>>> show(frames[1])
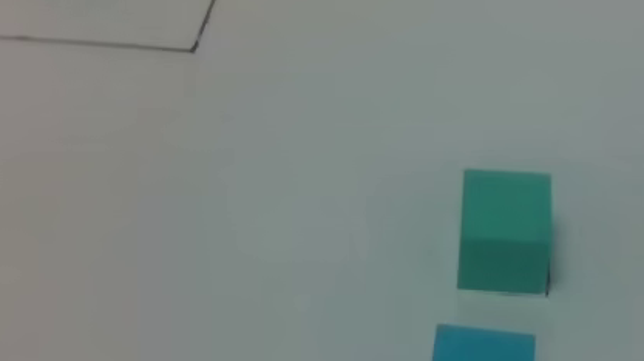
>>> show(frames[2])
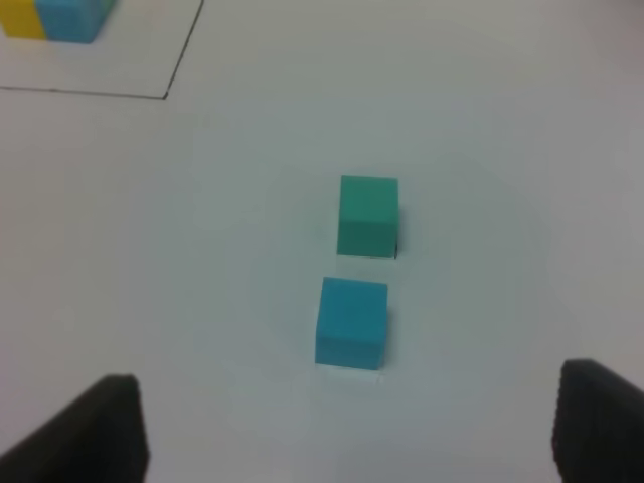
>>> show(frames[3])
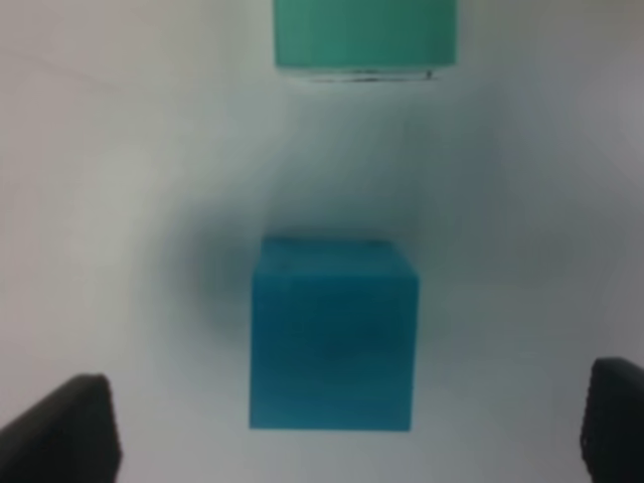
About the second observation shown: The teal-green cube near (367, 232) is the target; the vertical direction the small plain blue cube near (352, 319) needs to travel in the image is up.
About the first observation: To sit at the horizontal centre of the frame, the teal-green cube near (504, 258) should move left.
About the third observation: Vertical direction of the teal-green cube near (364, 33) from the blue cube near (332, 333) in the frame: up
